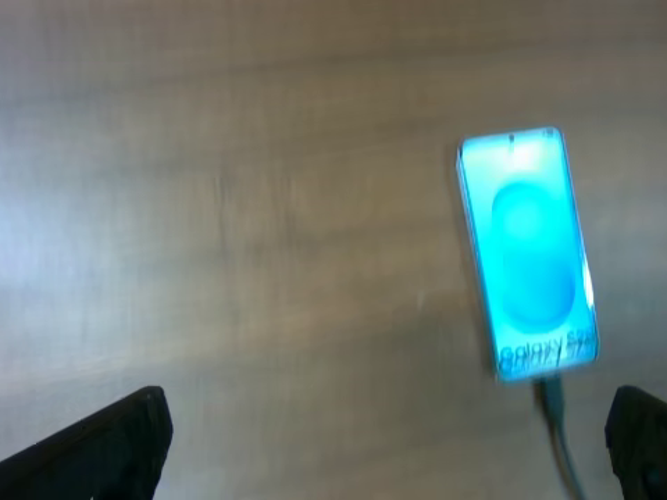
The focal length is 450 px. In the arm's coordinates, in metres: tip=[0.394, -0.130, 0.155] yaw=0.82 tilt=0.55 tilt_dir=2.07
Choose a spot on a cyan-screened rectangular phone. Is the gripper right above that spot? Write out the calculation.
Cyan-screened rectangular phone: pixel (520, 206)
Spot straight below the gripper: (335, 328)
Offset right in the image ≈ 0.111 m
Offset up in the image ≈ 0.075 m
Image right, in the arm's axes = (cos(yaw), sin(yaw)) = (cos(0.82), sin(0.82)) = (0.682, 0.731)
Image up, in the arm's axes = (-sin(yaw), cos(yaw)) = (-0.731, 0.682)
Move = offset right × image right + offset up × image up = 0.111 × (0.682, 0.731) + 0.075 × (-0.731, 0.682) = (0.021, 0.132) m
Target = tip + move = (0.394, -0.130) + (0.021, 0.132) = (0.415, 0.002) m
Distance to move = √(0.021² + 0.132²) = 0.134 m
Lined up (within 0.02 m)? 0.134 ≥ 0.02, so no
